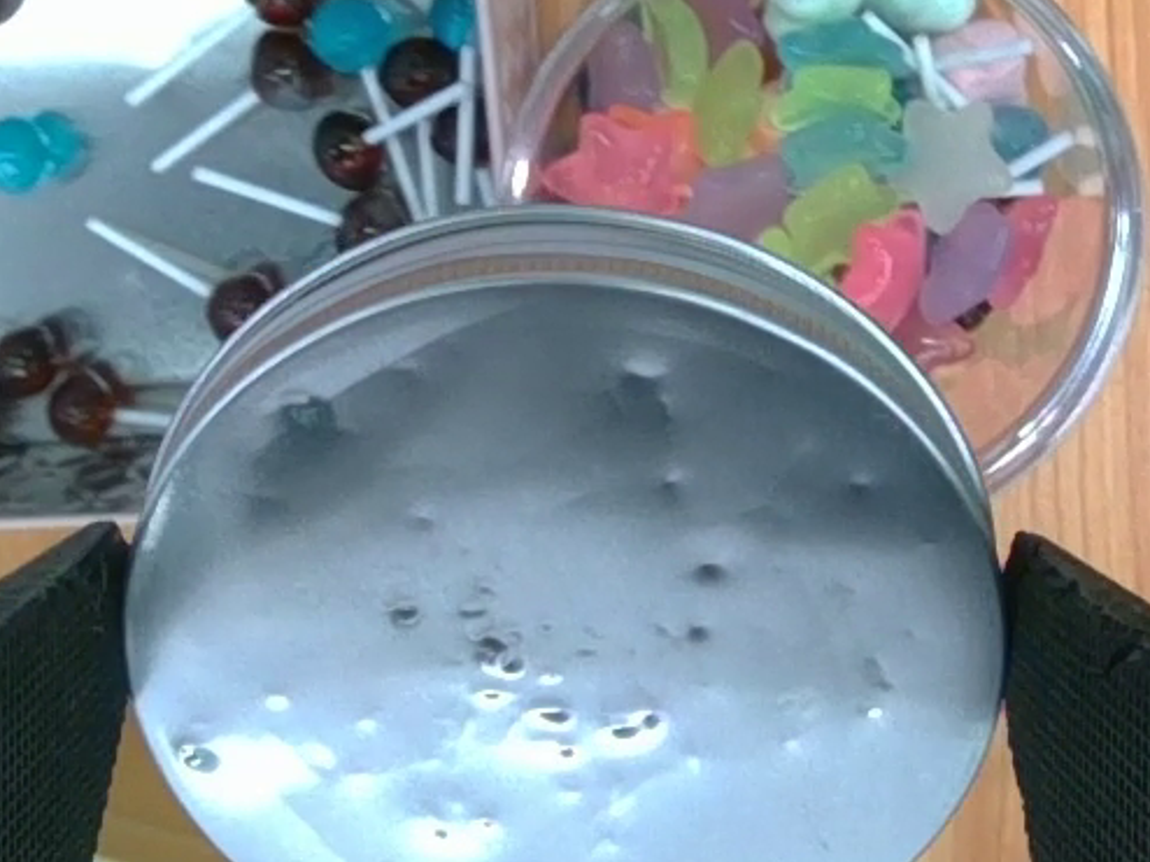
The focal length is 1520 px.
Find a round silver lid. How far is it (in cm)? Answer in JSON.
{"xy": [569, 560], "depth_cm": 12.8}
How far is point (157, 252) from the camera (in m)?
0.30
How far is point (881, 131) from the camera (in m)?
0.24
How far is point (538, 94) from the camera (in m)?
0.25
